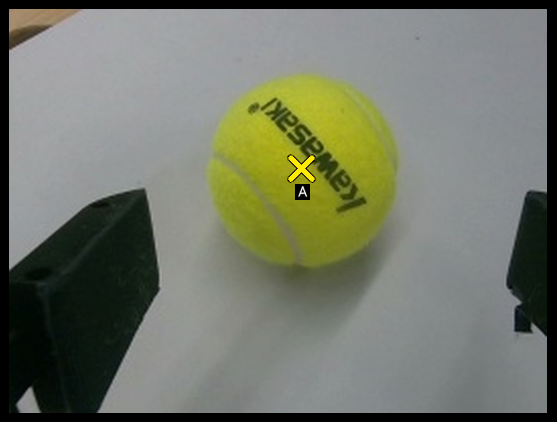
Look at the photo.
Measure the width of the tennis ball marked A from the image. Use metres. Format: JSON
{"value_m": 0.059}
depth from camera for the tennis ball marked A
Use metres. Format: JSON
{"value_m": 0.127}
